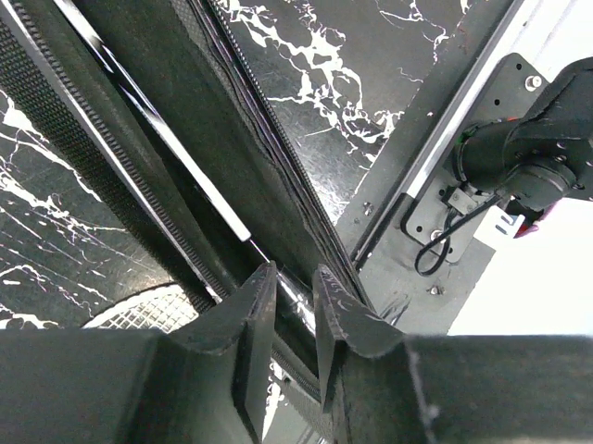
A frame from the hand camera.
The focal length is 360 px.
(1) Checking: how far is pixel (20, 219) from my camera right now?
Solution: 27.2 cm.
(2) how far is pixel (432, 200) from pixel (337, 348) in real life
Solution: 28.9 cm.
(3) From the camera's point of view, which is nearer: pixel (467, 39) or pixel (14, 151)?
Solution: Pixel (14, 151).
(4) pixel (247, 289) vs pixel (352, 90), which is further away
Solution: Pixel (352, 90).
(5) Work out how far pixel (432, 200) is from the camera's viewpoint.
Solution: 33.5 cm.
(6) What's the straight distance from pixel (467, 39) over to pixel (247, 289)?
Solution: 34.6 cm.
